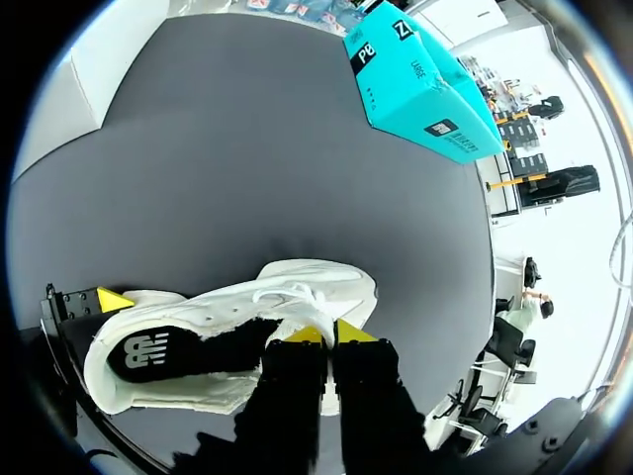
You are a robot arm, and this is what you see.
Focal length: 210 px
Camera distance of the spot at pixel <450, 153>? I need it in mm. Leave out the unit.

429

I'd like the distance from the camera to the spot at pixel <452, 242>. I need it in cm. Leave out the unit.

42

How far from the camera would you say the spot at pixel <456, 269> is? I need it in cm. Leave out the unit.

43

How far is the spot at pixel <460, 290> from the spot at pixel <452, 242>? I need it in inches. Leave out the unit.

5

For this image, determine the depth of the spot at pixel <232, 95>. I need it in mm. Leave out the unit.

194

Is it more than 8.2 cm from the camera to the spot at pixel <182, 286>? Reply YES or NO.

YES.

